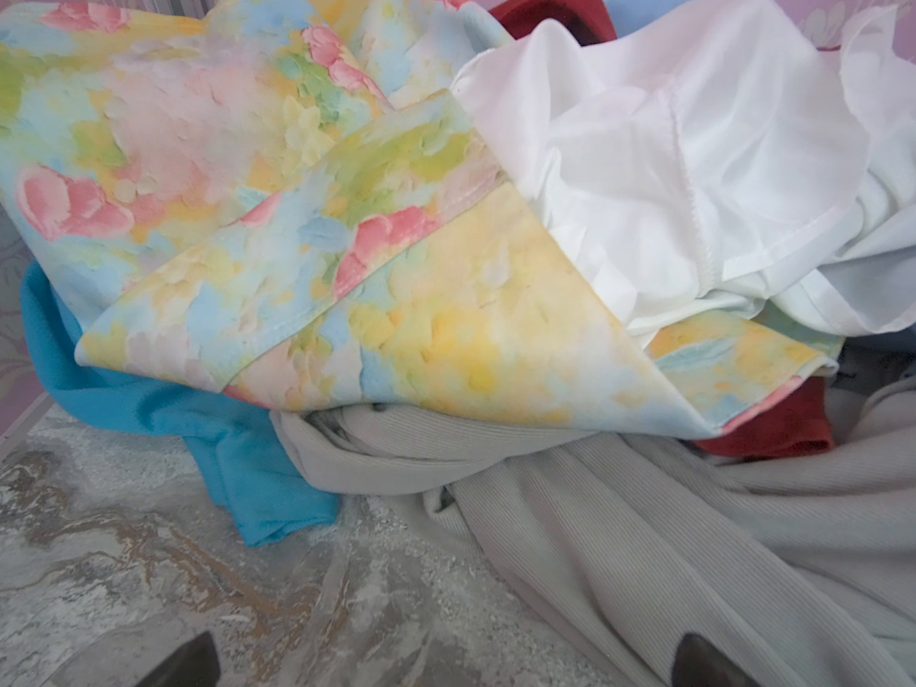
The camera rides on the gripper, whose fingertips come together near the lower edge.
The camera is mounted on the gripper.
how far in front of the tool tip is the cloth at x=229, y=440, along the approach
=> around 9.9 cm
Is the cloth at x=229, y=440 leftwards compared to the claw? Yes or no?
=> yes
